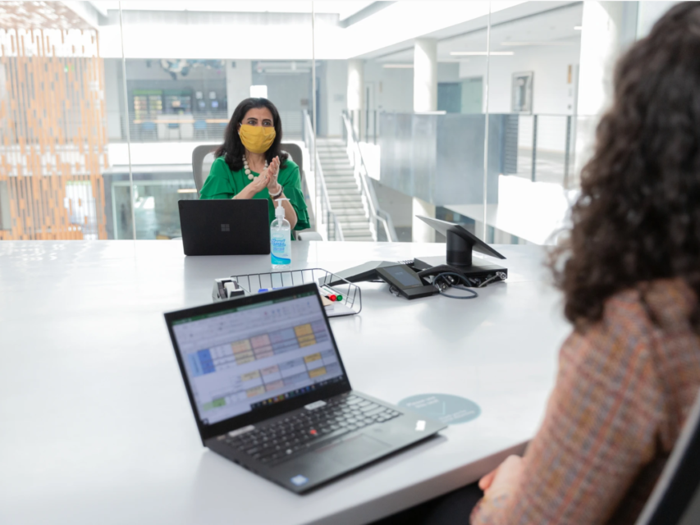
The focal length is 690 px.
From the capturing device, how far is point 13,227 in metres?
5.83

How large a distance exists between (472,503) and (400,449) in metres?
0.14

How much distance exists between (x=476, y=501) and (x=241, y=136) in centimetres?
258

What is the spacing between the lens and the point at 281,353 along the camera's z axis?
1.24 m

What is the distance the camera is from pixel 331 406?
4.13 ft

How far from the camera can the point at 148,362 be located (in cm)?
158

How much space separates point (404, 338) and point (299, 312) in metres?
0.50

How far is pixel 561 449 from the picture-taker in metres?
0.76

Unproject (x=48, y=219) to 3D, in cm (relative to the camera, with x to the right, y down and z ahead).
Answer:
(-256, -37, 583)

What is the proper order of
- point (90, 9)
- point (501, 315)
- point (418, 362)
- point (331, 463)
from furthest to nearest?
point (90, 9)
point (501, 315)
point (418, 362)
point (331, 463)

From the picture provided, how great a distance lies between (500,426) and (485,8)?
534cm

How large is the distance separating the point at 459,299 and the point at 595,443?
1.36 metres

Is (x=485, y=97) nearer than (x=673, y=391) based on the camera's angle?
No

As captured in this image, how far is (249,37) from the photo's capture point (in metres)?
5.82

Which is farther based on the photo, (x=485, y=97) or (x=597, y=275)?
(x=485, y=97)

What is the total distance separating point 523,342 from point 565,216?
90 centimetres

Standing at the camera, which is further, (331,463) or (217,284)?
(217,284)

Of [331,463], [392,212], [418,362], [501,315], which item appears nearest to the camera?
[331,463]

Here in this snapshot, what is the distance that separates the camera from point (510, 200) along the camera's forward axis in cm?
652

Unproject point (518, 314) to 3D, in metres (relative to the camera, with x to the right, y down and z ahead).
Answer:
(0.47, 0.15, 1.94)

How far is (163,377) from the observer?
148cm

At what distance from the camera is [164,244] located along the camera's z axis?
3.05 meters

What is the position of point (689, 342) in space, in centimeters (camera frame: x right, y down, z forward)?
(36, 8, 72)
